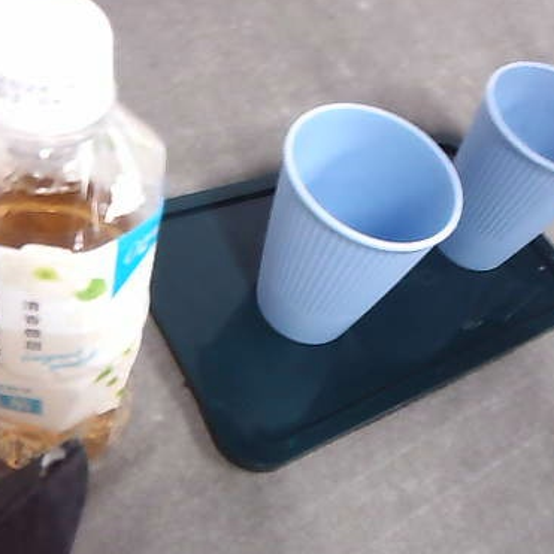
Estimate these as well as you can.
Move the end effector until it points at the bottle at (33, 175) — how far in each direction, sideways and vertical, in centimetres?

left 6.9, up 4.1

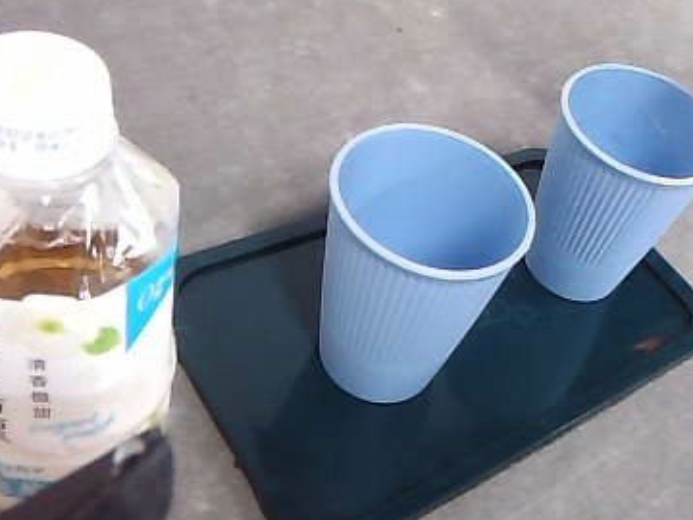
Move the end effector until it points at the white cap — how far in each direction, sideways and vertical, in centimetres?

left 9.4, up 3.5

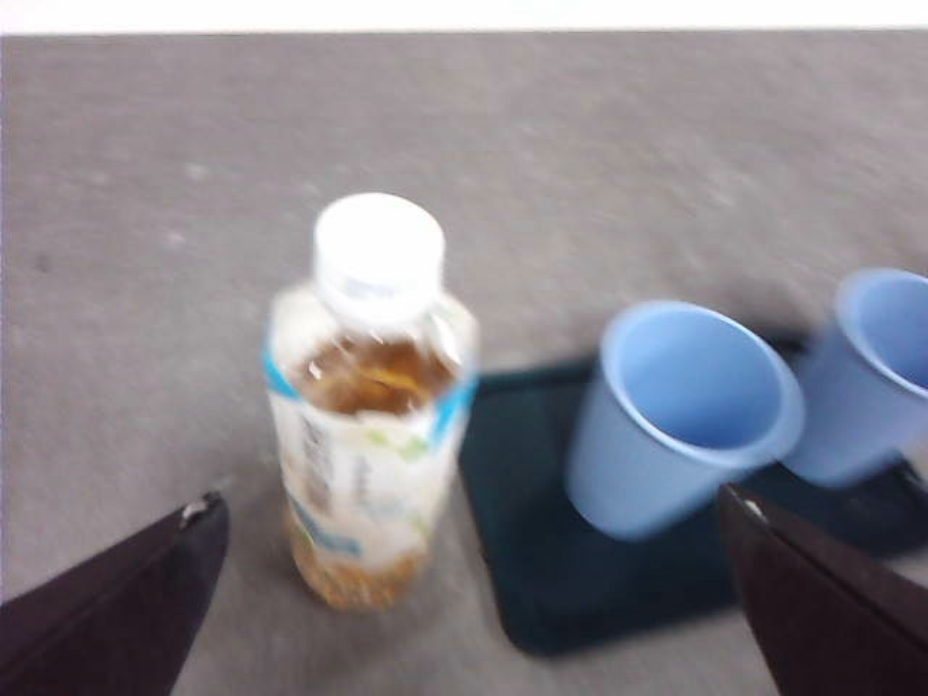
Move the end effector until it points at the white cap — how far in each direction, sideways and vertical, in centimetres?

left 2.4, up 3.9

